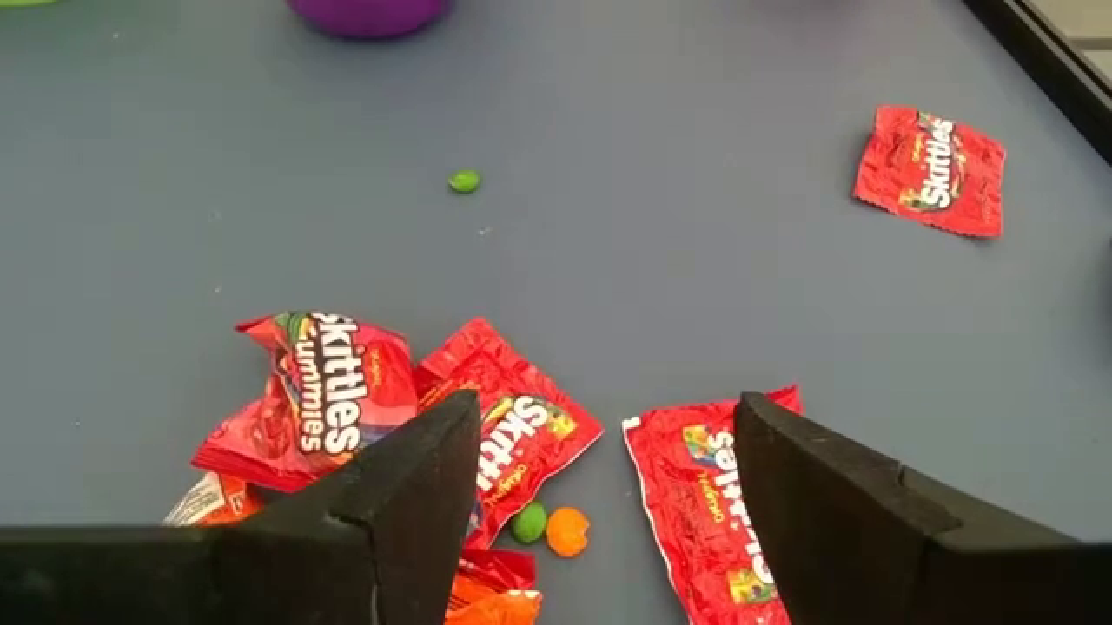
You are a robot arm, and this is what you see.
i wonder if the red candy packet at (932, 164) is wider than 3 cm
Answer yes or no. Yes
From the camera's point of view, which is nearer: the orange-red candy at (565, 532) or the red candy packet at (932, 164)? The orange-red candy
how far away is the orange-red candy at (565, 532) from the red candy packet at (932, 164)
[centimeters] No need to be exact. About 28 cm
